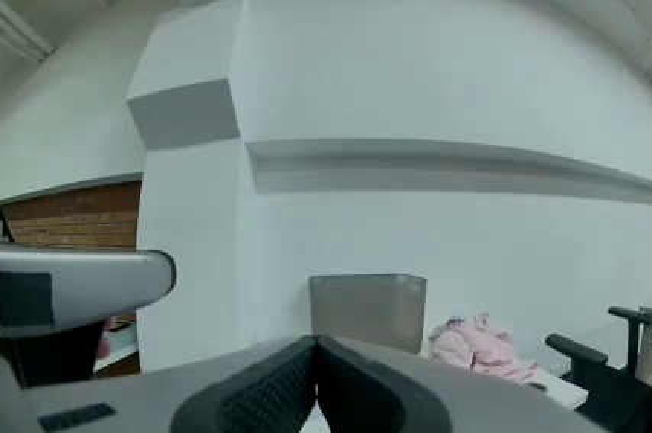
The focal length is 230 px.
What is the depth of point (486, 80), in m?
0.783
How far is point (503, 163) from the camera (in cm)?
89.9
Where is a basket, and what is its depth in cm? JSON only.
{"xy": [365, 311], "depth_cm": 63.1}
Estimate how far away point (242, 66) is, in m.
0.705
